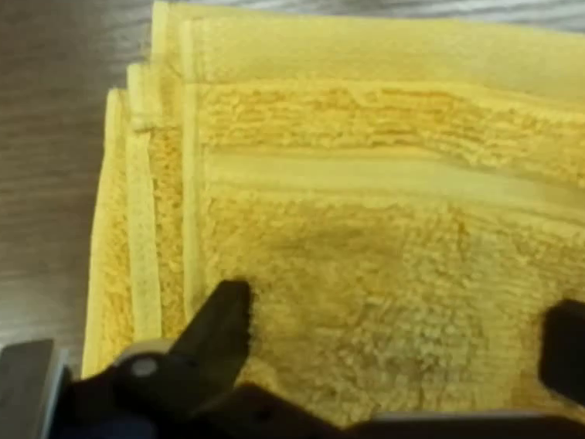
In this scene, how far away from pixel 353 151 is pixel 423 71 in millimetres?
26

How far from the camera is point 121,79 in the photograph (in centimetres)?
16.3

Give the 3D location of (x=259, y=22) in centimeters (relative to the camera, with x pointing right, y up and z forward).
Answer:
(-0.8, 4.9, 14.2)

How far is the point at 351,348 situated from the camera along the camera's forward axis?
14.4 cm

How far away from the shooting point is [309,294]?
0.475 feet

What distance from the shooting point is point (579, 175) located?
0.132m

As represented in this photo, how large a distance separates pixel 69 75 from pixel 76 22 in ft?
0.051

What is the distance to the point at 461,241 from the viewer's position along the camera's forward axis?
13.6 centimetres

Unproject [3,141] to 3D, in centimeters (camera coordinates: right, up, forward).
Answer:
(-8.7, 2.3, 17.4)

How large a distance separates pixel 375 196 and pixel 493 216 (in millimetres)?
28

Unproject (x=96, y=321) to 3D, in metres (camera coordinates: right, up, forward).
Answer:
(-0.052, -0.027, 0.153)

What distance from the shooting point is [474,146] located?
5.31 inches

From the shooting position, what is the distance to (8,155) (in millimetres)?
174

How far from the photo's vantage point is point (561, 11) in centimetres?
13.7

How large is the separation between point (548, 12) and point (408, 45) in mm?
36

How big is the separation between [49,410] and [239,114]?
82 millimetres

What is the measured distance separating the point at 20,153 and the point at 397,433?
14.0 cm

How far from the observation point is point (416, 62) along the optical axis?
0.448 feet
